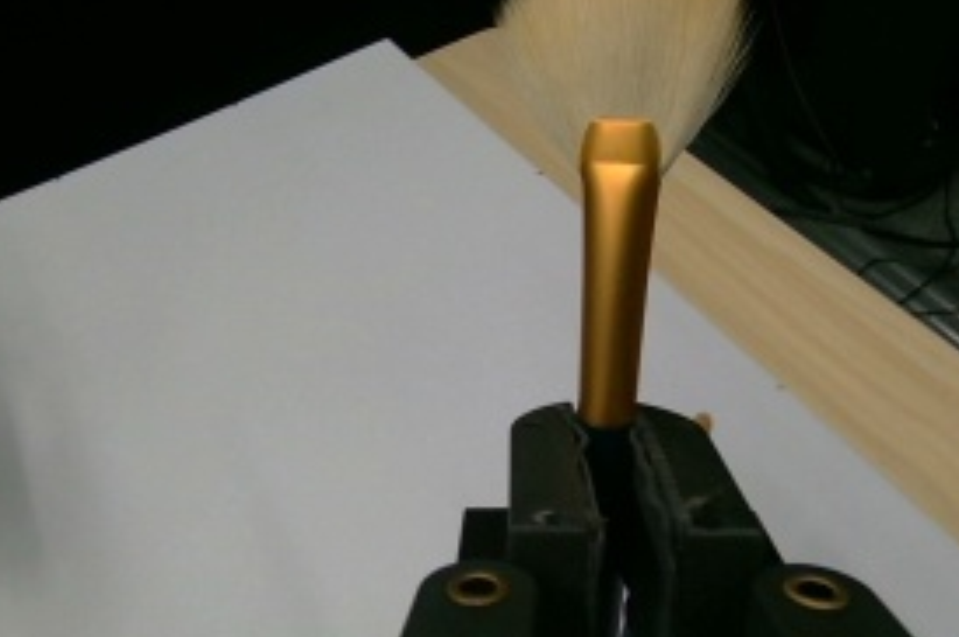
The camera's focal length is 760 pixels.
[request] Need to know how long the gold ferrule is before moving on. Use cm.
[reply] It comes to about 3.7 cm.
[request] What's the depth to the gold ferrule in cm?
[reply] It's about 8.4 cm away.
